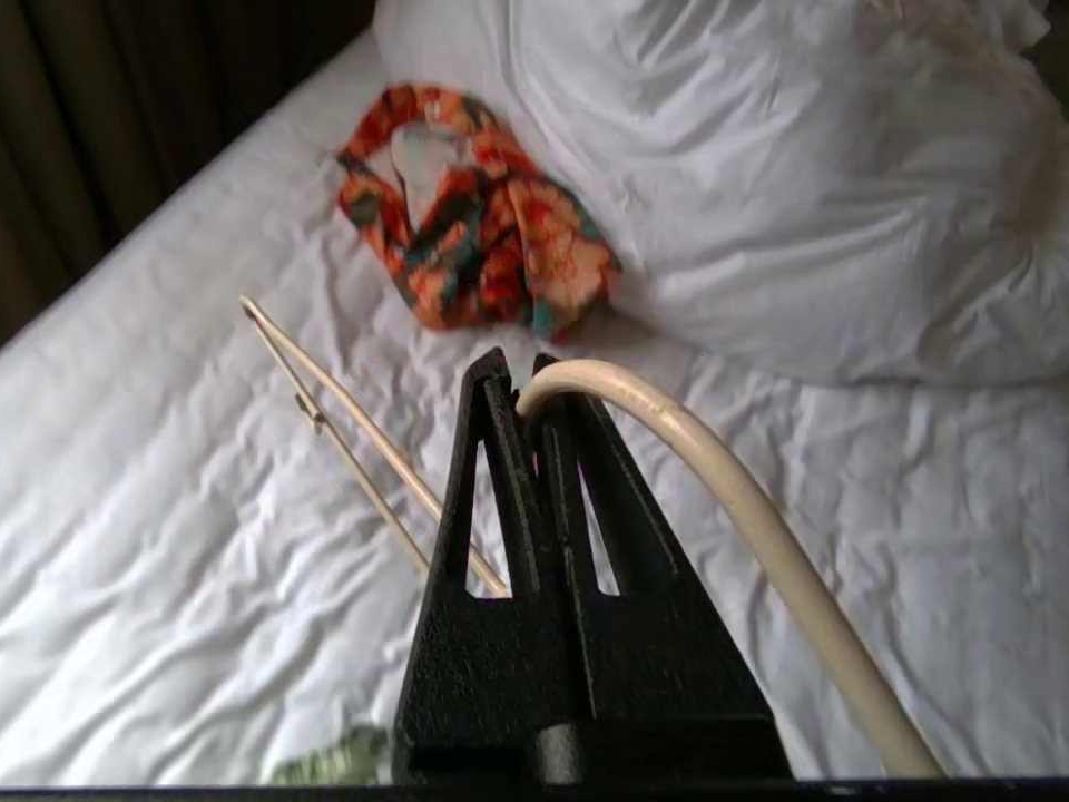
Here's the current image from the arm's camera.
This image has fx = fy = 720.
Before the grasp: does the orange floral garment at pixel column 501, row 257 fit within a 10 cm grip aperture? No.
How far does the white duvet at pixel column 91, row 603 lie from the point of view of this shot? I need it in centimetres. 62.0 cm.
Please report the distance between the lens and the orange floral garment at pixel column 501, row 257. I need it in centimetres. 80.3 cm.
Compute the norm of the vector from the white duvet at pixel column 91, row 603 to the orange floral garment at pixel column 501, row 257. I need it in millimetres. 527 mm.
